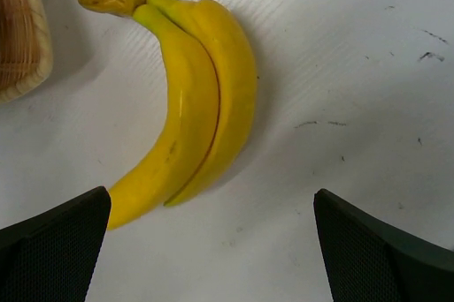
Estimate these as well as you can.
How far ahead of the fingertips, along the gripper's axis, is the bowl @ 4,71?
about 13.0 cm
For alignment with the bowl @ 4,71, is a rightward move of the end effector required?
no
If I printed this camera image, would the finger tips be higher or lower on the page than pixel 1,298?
higher
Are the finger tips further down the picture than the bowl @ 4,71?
yes
